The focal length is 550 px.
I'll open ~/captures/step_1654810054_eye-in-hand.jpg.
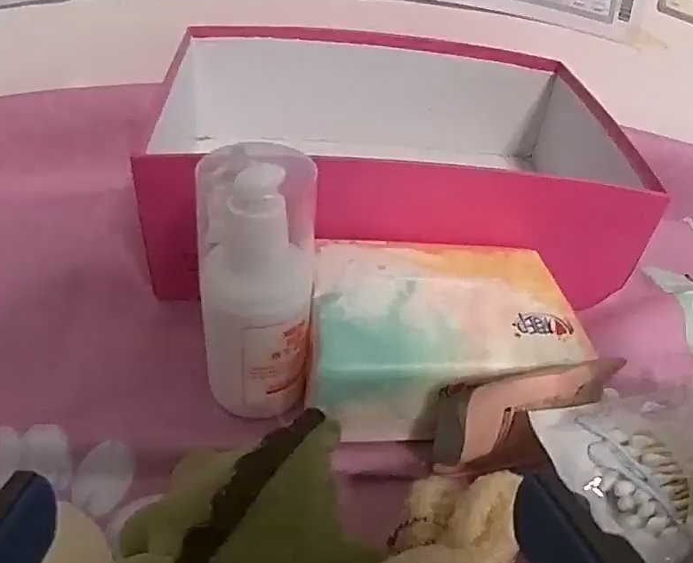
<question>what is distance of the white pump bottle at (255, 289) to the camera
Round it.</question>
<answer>Roughly 8 in</answer>
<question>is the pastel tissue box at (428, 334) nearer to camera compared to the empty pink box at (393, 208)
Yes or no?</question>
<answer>Yes</answer>
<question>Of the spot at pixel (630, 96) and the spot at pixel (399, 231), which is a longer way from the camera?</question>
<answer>The spot at pixel (630, 96)</answer>
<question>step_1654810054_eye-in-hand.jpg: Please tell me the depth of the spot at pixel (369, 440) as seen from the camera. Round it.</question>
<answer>Roughly 9 in</answer>
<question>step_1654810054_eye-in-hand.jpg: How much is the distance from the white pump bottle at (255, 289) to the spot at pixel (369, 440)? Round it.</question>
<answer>Roughly 3 in</answer>
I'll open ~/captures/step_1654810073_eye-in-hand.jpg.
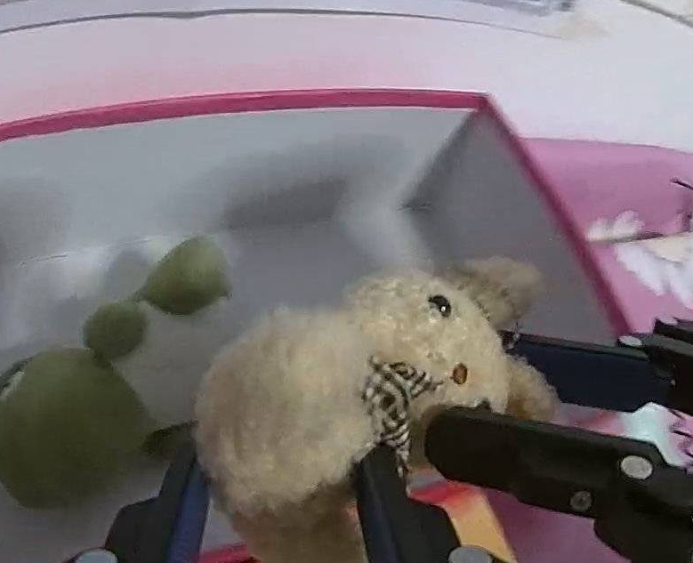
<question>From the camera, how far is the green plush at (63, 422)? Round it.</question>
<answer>Roughly 7 in</answer>
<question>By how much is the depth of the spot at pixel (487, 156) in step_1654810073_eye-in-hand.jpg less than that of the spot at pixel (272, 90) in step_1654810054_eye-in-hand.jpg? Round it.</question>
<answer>4 in</answer>
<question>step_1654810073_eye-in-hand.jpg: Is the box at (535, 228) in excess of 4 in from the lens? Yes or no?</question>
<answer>Yes</answer>
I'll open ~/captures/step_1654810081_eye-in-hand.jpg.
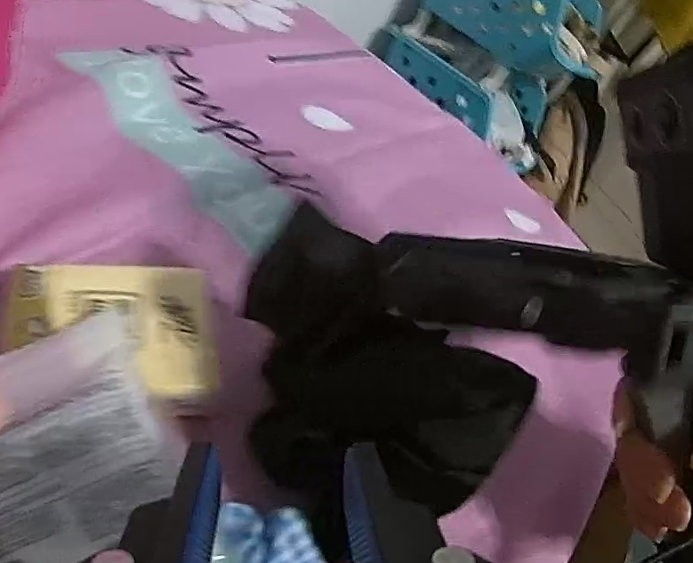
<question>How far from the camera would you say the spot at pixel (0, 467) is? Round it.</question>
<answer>Roughly 5 in</answer>
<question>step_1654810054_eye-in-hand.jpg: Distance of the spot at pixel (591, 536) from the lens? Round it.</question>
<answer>Roughly 3 in</answer>
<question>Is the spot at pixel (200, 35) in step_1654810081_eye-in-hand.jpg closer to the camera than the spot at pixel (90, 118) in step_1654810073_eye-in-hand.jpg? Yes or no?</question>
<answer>No</answer>
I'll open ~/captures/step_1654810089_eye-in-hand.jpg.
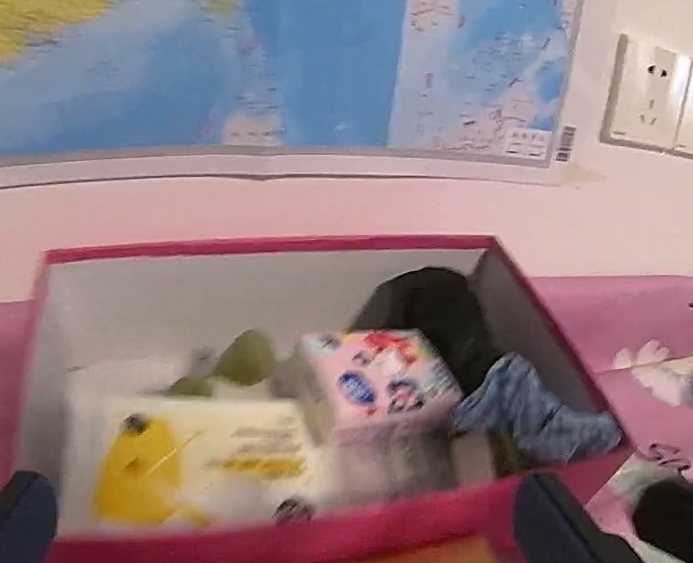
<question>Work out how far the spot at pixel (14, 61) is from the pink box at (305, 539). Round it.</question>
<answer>Roughly 11 in</answer>
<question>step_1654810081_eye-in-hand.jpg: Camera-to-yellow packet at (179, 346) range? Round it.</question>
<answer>Roughly 7 in</answer>
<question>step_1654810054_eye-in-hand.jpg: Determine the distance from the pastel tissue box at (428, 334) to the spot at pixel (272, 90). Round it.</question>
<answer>Roughly 10 in</answer>
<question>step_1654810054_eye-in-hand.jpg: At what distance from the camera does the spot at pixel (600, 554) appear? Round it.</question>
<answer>Roughly 3 in</answer>
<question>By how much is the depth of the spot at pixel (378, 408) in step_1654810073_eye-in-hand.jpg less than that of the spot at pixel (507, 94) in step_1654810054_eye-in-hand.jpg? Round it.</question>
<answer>11 in</answer>
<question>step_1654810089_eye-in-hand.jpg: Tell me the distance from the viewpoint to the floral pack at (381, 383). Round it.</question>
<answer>Roughly 10 in</answer>
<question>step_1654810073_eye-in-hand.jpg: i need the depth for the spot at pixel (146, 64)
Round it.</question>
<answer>Roughly 9 in</answer>
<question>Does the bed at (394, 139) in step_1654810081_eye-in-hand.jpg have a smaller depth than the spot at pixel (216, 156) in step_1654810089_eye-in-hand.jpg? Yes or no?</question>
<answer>No</answer>
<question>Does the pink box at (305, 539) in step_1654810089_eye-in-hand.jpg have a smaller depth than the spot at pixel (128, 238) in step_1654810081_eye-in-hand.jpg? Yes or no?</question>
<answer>Yes</answer>
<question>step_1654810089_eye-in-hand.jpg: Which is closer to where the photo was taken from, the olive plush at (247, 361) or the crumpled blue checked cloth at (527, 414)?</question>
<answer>The crumpled blue checked cloth</answer>
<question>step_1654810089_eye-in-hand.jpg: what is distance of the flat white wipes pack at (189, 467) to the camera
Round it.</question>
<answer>Roughly 8 in</answer>
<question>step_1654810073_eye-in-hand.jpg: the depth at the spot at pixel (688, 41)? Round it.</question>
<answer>Roughly 14 in</answer>
